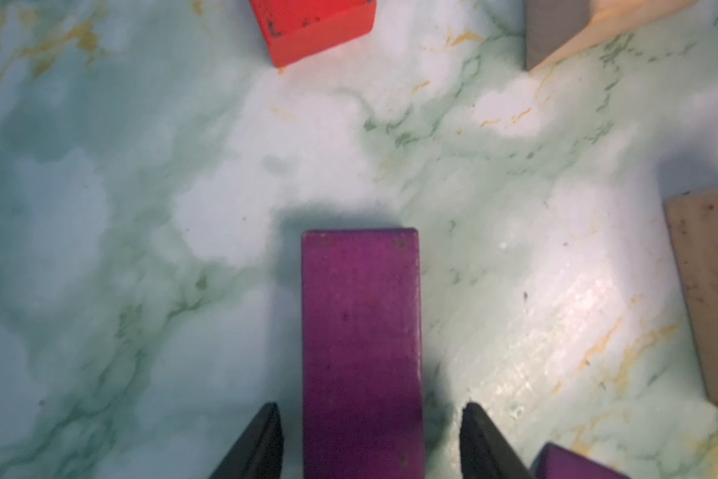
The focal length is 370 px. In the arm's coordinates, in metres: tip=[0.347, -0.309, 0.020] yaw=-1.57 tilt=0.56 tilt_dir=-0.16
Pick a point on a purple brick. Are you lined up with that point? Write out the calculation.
Purple brick: at (363, 393)
Spot straight below the gripper: (364, 422)
Offset right in the image ≈ -0.001 m
Offset up in the image ≈ 0.009 m
Image right, in the arm's axes = (cos(yaw), sin(yaw)) = (cos(-1.57), sin(-1.57)) = (0.001, -1.000)
Image up, in the arm's axes = (-sin(yaw), cos(yaw)) = (1.000, 0.001)
Move = offset right · image right + offset up · image up = -0.001 · (0.001, -1.000) + 0.009 · (1.000, 0.001) = (0.009, 0.001) m
New position = tip + move = (0.347, -0.309) + (0.009, 0.001) = (0.356, -0.308) m
Distance to move = √(0.009² + 0.001²) = 0.009 m
Lined up (within 0.02 m)? 0.009 < 0.02, so yes
